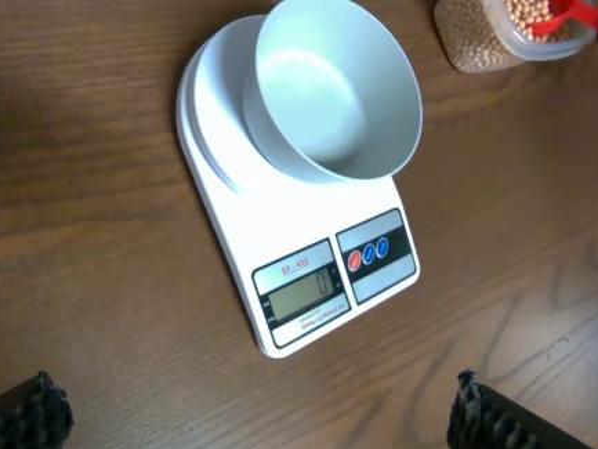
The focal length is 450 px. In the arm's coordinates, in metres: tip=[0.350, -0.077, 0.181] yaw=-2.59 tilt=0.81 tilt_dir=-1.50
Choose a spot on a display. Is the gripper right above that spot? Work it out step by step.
Display: at (310, 289)
Where the gripper would land: (118, 376)
Offset right in the image ≈ 0.121 m
Offset up in the image ≈ 0.057 m
Image right, in the arm's axes = (cos(yaw), sin(yaw)) = (cos(-2.59), sin(-2.59)) = (-0.852, -0.524)
Image up, in the arm's axes = (-sin(yaw), cos(yaw)) = (0.524, -0.852)
Move = offset right × image right + offset up × image up = 0.121 × (-0.852, -0.524) + 0.057 × (0.524, -0.852) = (-0.073, -0.112) m
New position = tip + move = (0.350, -0.077) + (-0.073, -0.112) = (0.277, -0.189) m
Length of the move = √((-0.073)² + (-0.112)²) = 0.134 m
Lined up (within 0.02 m)? 0.134 ≥ 0.02, so no
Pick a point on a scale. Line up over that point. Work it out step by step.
Scale: at (316, 241)
Where the gripper would land: (118, 376)
Offset right in the image ≈ 0.124 m
Offset up in the image ≈ 0.091 m
Image right, in the arm's axes = (cos(yaw), sin(yaw)) = (cos(-2.59), sin(-2.59)) = (-0.852, -0.524)
Image up, in the arm's axes = (-sin(yaw), cos(yaw)) = (0.524, -0.852)
Move = offset right × image right + offset up × image up = 0.124 × (-0.852, -0.524) + 0.091 × (0.524, -0.852) = (-0.058, -0.143) m
New position = tip + move = (0.350, -0.077) + (-0.058, -0.143) = (0.292, -0.220) m
Length of the move = √((-0.058)² + (-0.143)²) = 0.154 m
Lined up before moving (within 0.02 m)? 0.154 ≥ 0.02, so no
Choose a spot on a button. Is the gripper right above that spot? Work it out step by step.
Button: at (384, 241)
Where the gripper would land: (118, 376)
Offset right in the image ≈ 0.187 m
Offset up in the image ≈ 0.099 m
Image right, in the arm's axes = (cos(yaw), sin(yaw)) = (cos(-2.59), sin(-2.59)) = (-0.852, -0.524)
Image up, in the arm's axes = (-sin(yaw), cos(yaw)) = (0.524, -0.852)
Move = offset right × image right + offset up × image up = 0.187 × (-0.852, -0.524) + 0.099 × (0.524, -0.852) = (-0.107, -0.182) m
New position = tip + move = (0.350, -0.077) + (-0.107, -0.182) = (0.243, -0.259) m
Length of the move = √((-0.107)² + (-0.182)²) = 0.211 m
Lined up (within 0.02 m)? 0.211 ≥ 0.02, so no
